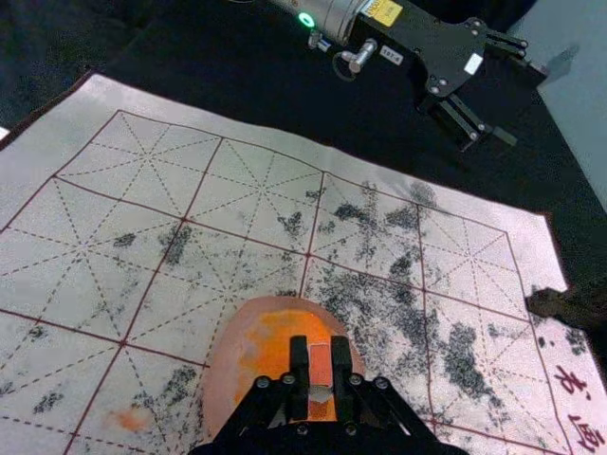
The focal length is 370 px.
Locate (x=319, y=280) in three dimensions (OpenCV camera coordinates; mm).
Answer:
(13, 39, 280)

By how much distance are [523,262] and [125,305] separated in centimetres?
34.3

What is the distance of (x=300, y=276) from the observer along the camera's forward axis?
27.8 centimetres

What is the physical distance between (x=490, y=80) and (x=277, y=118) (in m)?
0.420

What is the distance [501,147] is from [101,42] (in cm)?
78.9

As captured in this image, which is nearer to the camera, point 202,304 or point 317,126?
point 202,304

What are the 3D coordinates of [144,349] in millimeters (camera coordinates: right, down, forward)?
(-92, 72, 219)

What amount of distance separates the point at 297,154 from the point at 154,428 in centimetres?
25.3

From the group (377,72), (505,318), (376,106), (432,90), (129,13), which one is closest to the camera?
(432,90)

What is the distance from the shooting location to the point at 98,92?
13.53 inches

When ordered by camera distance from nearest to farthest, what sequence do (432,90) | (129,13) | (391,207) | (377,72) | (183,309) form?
(183,309), (432,90), (391,207), (377,72), (129,13)

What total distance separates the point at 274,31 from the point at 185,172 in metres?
0.301

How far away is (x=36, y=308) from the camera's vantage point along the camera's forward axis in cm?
21.7

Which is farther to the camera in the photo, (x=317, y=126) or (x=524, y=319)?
(x=317, y=126)

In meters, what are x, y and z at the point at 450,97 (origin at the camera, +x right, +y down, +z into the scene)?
(0.106, -0.093, 0.264)

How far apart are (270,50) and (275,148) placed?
7.36 inches

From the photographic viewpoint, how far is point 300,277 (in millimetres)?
277

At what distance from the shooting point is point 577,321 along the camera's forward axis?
310 millimetres

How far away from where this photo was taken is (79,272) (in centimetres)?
23.5

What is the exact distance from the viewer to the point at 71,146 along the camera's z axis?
296mm

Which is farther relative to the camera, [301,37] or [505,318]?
[301,37]

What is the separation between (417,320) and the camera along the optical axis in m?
0.281

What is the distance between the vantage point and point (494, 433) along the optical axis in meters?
0.241
